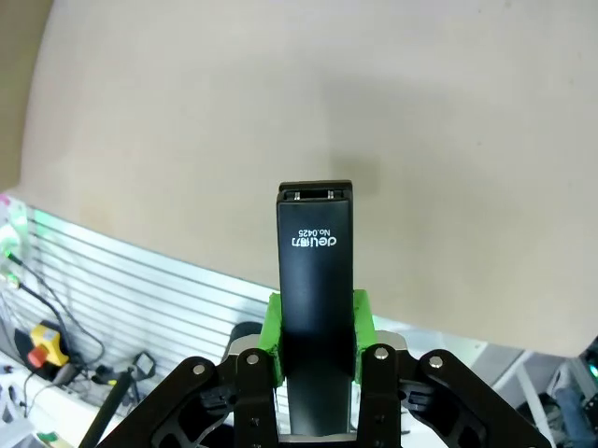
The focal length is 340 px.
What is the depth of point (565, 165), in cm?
22.6
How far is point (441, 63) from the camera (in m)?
0.210
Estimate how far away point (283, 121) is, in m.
0.243
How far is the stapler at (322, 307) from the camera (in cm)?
12.5
